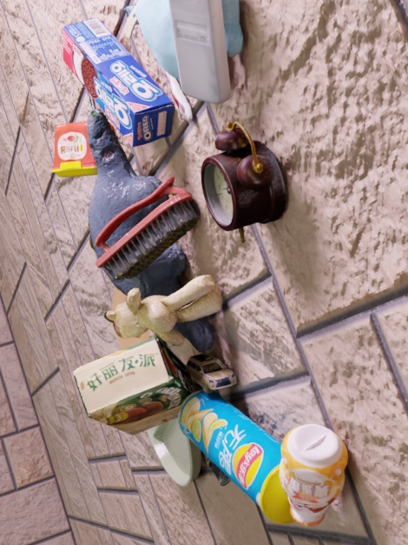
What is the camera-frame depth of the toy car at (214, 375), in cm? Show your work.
Edge pixels: (191, 356), (229, 389)
True size across the line of sight ≈ 6.3 cm
Apparent size = sqrt((229 - 191)^2 + (389 - 356)^2) = 50 px
Focal length ≈ 800 px
Depth = focal length * true size / apparent size = 800 * 6.3 / 50 = 100.8 cm
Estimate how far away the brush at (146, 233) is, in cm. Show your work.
Edge pixels: (98, 267), (189, 192)
True size across the line of sight ≈ 14.6 cm
Apparent size = sqrt((189 - 98)^2 + (267 - 192)^2) = 118 px
Depth = focal length * true size / apparent size = 800 * 14.6 / 118 = 99.0 cm
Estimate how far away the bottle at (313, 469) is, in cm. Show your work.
Edge pixels: (317, 424), (306, 526)
True size across the line of sight ≈ 10.1 cm
Apparent size = sqrt((317 - 306)^2 + (526 - 424)^2) = 103 px
Depth = focal length * true size / apparent size = 800 * 10.1 / 103 = 78.4 cm
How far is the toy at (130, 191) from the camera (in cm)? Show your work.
Edge pixels: (101, 111), (176, 328)
True size across the line of sight ≈ 31.1 cm
Apparent size = sqrt((176 - 101)^2 + (328 - 111)^2) = 230 px
Depth = focal length * true size / apparent size = 800 * 31.1 / 230 = 108.2 cm
